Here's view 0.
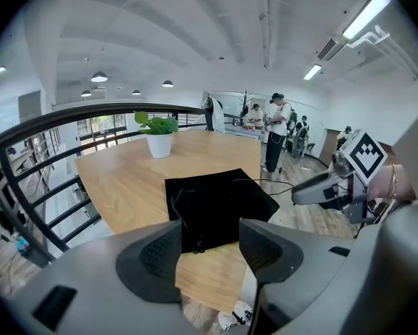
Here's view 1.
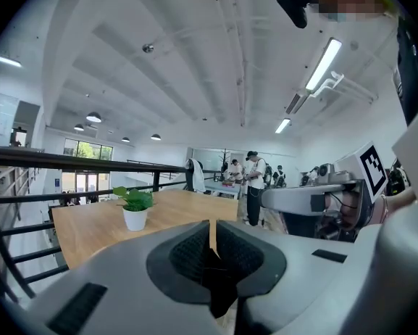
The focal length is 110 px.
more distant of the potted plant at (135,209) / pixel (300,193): The potted plant at (135,209).
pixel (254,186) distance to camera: 2.1 metres.
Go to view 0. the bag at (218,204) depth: 0.2 metres.
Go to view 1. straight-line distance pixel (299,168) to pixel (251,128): 3.1 metres.
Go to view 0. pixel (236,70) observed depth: 3.9 metres.
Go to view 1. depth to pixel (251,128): 5.1 metres.
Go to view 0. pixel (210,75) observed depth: 4.4 metres.
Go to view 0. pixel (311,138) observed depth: 3.7 metres.
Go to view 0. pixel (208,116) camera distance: 1.3 metres.
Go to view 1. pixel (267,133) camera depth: 4.9 metres.
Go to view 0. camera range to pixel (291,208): 1.3 metres.
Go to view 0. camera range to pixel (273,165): 2.1 metres.
